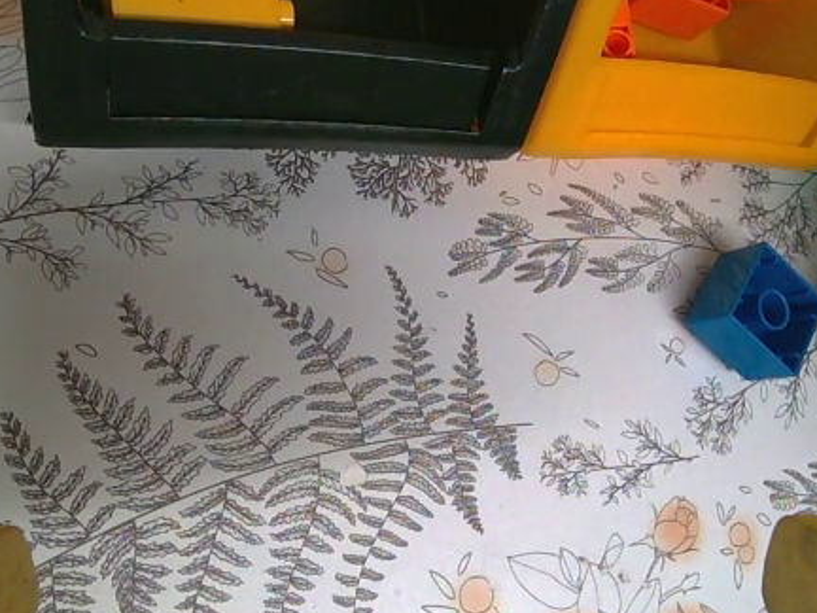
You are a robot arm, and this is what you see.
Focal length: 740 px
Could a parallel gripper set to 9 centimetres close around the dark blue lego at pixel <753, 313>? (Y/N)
Y

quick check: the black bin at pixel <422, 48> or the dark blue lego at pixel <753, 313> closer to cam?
The black bin

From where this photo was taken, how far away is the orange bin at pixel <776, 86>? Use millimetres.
218 millimetres

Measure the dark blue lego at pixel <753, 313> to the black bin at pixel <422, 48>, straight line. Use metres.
0.137 metres

